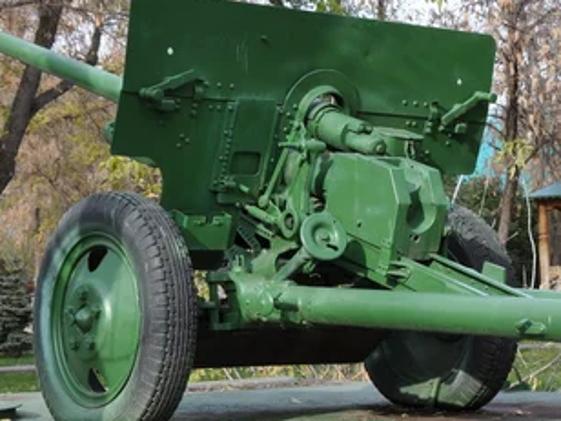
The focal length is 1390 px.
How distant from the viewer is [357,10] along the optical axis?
17775mm

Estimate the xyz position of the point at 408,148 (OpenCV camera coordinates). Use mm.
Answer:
(451, -218, 4849)

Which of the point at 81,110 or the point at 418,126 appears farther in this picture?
the point at 81,110

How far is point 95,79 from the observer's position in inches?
221

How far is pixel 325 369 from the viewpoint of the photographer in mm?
11528

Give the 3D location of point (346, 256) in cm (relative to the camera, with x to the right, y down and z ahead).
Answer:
(21, 15, 442)

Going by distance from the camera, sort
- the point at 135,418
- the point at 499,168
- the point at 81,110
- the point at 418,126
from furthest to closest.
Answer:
1. the point at 81,110
2. the point at 499,168
3. the point at 418,126
4. the point at 135,418

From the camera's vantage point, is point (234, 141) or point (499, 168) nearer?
point (234, 141)

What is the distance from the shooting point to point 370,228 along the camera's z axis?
437 cm

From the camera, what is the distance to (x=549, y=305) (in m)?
3.41

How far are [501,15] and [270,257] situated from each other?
1330 centimetres

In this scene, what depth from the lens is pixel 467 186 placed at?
24.2 meters

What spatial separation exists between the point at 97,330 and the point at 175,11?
109 cm

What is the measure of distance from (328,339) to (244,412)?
0.42m

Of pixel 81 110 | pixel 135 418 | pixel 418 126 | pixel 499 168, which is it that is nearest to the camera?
pixel 135 418

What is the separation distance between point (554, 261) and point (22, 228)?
11.3 metres

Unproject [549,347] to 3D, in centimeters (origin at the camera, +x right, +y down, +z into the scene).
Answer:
(335, 171, 1712)

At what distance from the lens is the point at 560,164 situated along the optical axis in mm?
20904

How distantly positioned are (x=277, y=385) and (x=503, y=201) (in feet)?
36.5

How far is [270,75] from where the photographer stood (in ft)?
15.9

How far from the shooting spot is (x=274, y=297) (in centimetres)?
447

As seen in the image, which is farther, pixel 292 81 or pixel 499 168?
pixel 499 168

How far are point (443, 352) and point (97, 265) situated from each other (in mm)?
1309
